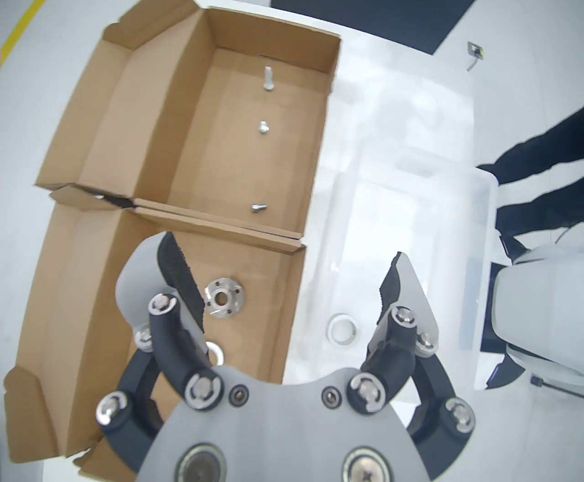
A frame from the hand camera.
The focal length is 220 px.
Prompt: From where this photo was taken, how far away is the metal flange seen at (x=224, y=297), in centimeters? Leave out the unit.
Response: 31.0

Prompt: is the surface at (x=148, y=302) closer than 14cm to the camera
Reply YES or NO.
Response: YES

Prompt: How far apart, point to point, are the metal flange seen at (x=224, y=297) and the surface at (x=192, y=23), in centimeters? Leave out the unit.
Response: 40.5

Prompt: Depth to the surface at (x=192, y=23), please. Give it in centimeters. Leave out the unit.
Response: 29.7

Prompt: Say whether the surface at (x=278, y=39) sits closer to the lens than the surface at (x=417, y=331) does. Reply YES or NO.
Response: NO

